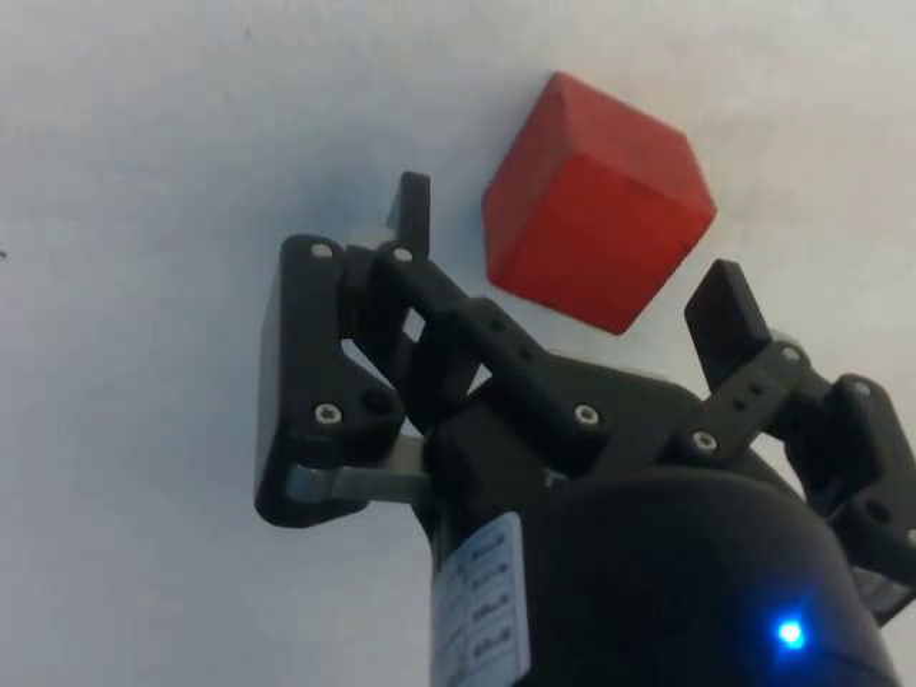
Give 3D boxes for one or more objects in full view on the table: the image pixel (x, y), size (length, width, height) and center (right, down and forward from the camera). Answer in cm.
1. red cube: [597, 201], [4.9, 4.8, 5.2], [3.9, -4.5, 26.6] cm

